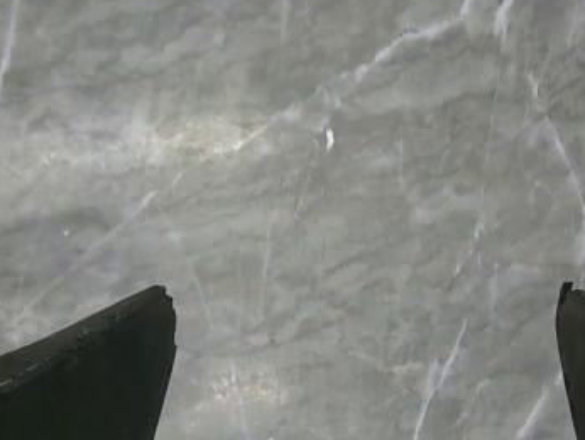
[request] So how far away from us is point (129, 244) in this picture? Answer in a sentence.
[reply] The distance between the lens and point (129, 244) is 31.7 cm.
[request] So how far away from us is point (433, 381) in this picture? Answer in a sentence.
[reply] The distance between the lens and point (433, 381) is 29.0 cm.
[request] So how far away from us is point (410, 115) in this picture? Answer in a sentence.
[reply] The distance between the lens and point (410, 115) is 28.6 cm.
[request] So how far away from us is point (352, 163) in this picture? Answer in a sentence.
[reply] The distance between the lens and point (352, 163) is 29.2 cm.
[request] So how far away from us is point (7, 285) in this picture? Answer in a sentence.
[reply] The distance between the lens and point (7, 285) is 33.1 cm.
[request] So how far away from us is point (12, 198) in this picture? Answer in a sentence.
[reply] The distance between the lens and point (12, 198) is 32.8 cm.
[request] Quick one: depth of point (530, 90)? Answer in a sentence.
[reply] The distance between the lens and point (530, 90) is 27.4 cm.
[request] Determine the distance from point (12, 198) to point (410, 115). Answer in a sentence.
[reply] The actual distance between point (12, 198) and point (410, 115) is close to 18.7 cm.
